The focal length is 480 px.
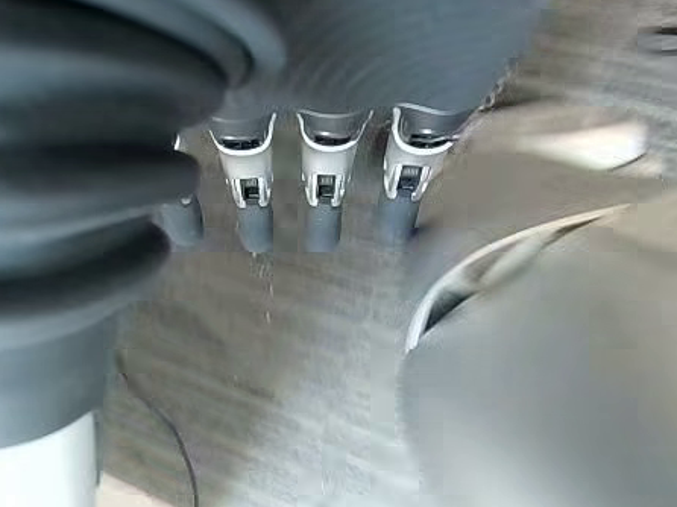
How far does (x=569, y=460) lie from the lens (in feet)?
0.495

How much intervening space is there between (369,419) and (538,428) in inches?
21.56

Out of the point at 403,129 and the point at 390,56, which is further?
the point at 403,129

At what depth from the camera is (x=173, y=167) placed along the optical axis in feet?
0.211

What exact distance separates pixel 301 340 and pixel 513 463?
1.747 feet

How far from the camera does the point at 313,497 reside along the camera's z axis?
71.3 centimetres

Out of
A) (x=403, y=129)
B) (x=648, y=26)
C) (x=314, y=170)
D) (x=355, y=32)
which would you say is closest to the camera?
(x=355, y=32)

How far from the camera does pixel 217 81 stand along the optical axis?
0.225 feet

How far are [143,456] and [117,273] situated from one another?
83.6 cm

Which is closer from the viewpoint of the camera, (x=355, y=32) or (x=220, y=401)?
(x=355, y=32)

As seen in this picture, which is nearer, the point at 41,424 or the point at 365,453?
the point at 41,424

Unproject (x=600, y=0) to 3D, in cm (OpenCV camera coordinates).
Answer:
(26.5, -25.7, 56.4)

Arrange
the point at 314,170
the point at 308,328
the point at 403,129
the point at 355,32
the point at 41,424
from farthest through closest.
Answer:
the point at 308,328 > the point at 314,170 > the point at 403,129 > the point at 355,32 > the point at 41,424

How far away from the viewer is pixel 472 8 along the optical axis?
81 millimetres

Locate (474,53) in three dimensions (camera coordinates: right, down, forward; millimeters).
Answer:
(24, -36, 95)

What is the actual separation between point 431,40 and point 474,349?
11.2 cm

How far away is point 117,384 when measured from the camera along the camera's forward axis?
2.442 feet

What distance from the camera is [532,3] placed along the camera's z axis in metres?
0.086

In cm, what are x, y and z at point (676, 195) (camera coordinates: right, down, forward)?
(10.1, -1.7, 16.3)

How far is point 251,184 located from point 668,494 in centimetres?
12.7

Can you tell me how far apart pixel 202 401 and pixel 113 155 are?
0.735 meters

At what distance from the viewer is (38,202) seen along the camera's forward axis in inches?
1.77

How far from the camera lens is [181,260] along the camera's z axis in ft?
2.263
